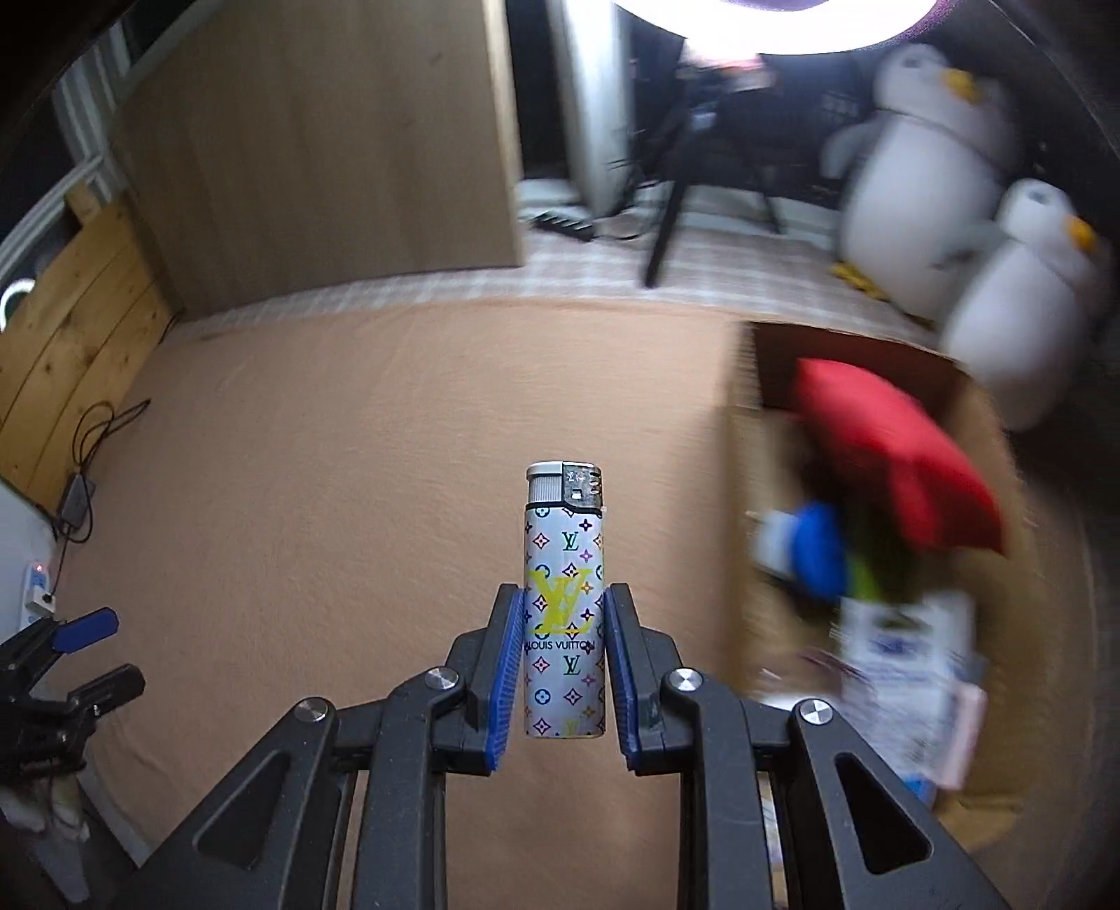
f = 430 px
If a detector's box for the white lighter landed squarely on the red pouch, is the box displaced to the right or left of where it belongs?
right
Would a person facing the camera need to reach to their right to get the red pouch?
no
